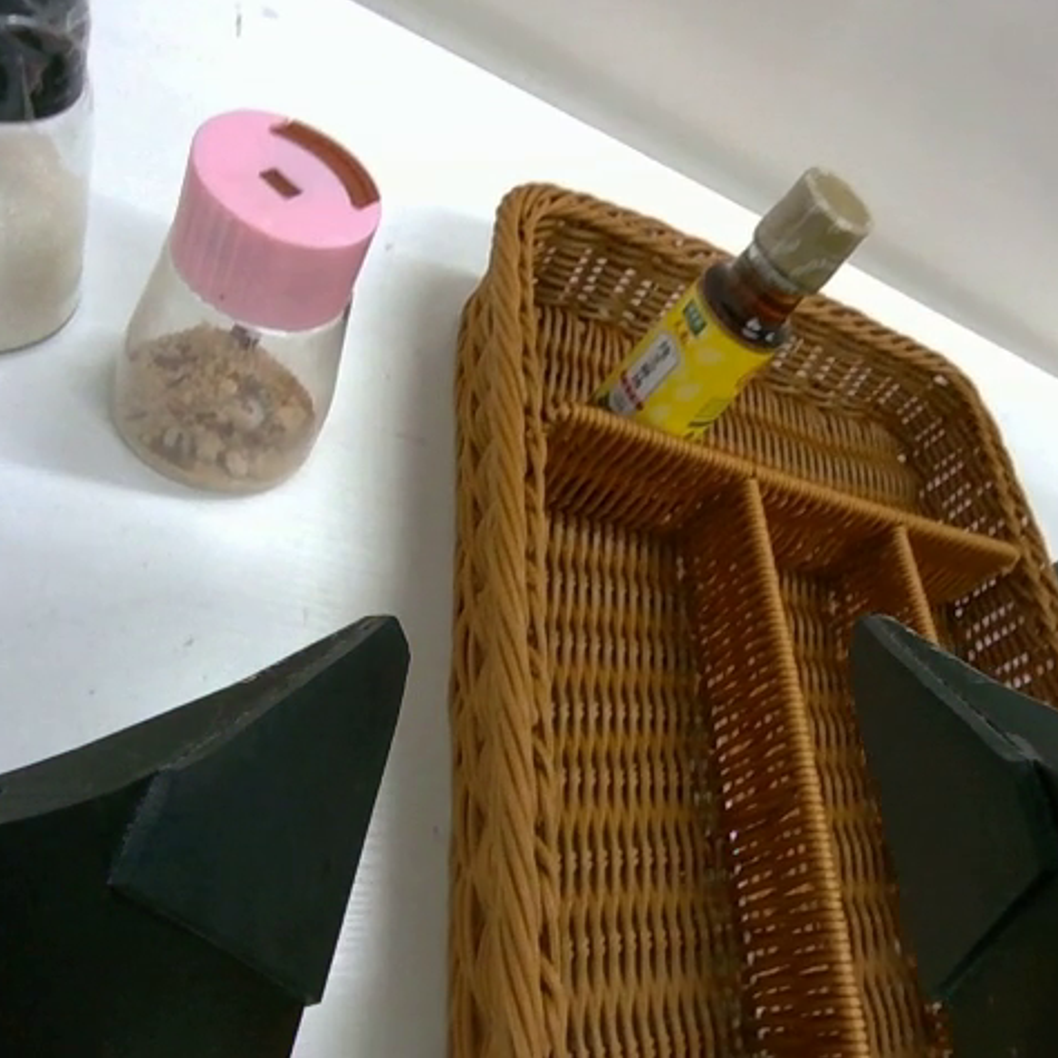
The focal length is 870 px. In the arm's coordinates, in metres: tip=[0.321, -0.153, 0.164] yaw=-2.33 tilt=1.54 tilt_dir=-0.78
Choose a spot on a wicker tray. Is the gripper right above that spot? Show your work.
Wicker tray: at (675, 893)
Where the gripper would land: (349, 862)
Error right in the picture ≈ 0.106 m
Error up in the picture ≈ 0.004 m
Picture right, in the arm's axes = (cos(yaw), sin(yaw)) = (cos(-2.33), sin(-2.33)) = (-0.688, -0.725)
Picture up, in the arm's axes = (-sin(yaw), cos(yaw)) = (0.725, -0.688)
Move = error right · picture right + error up · picture up = 0.106 · (-0.688, -0.725) + 0.004 · (0.725, -0.688) = (-0.070, -0.080) m
New position = tip + move = (0.321, -0.153) + (-0.070, -0.080) = (0.251, -0.233) m
Length of the move = √((-0.070)² + (-0.080)²) = 0.106 m
Lined up (within 0.02 m)? 0.106 ≥ 0.02, so no
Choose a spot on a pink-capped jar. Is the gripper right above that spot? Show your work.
Pink-capped jar: at (228, 364)
Where the gripper would land: (349, 862)
Error right in the picture ≈ -0.076 m
Error up in the picture ≈ 0.106 m
Picture right, in the arm's axes = (cos(yaw), sin(yaw)) = (cos(-2.33), sin(-2.33)) = (-0.688, -0.725)
Picture up, in the arm's axes = (-sin(yaw), cos(yaw)) = (0.725, -0.688)
Move = error right · picture right + error up · picture up = -0.076 · (-0.688, -0.725) + 0.106 · (0.725, -0.688) = (0.129, -0.018) m
New position = tip + move = (0.321, -0.153) + (0.129, -0.018) = (0.450, -0.171) m
Length of the move = √(0.129² + (-0.018)²) = 0.130 m
Lined up (within 0.02 m)? 0.130 ≥ 0.02, so no
